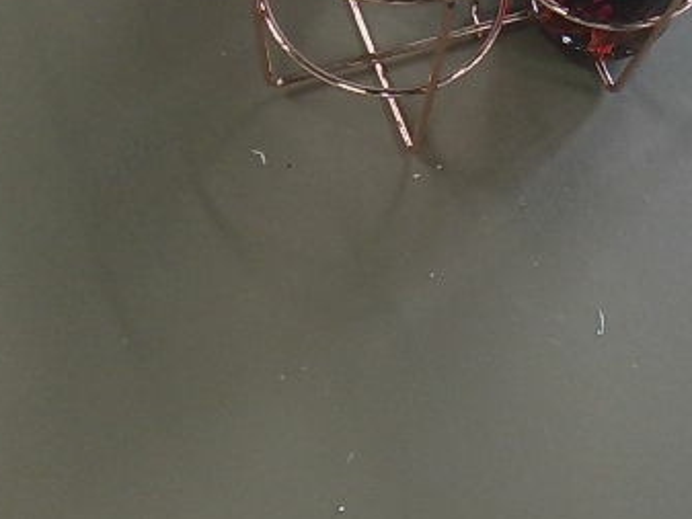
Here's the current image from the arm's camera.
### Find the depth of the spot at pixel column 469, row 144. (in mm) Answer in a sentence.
The depth of the spot at pixel column 469, row 144 is 383 mm.

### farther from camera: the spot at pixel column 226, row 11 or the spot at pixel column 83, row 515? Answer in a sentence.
Comparing the spot at pixel column 226, row 11 with the spot at pixel column 83, row 515, the object at greater depth is the spot at pixel column 226, row 11.

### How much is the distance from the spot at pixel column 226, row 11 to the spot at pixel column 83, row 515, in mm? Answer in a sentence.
The spot at pixel column 83, row 515 lies at a distance from the spot at pixel column 226, row 11 of about 200 mm.

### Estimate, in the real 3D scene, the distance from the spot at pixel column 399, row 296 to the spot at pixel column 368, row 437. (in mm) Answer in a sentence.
Between the spot at pixel column 399, row 296 and the spot at pixel column 368, row 437, the distance is 55 mm.

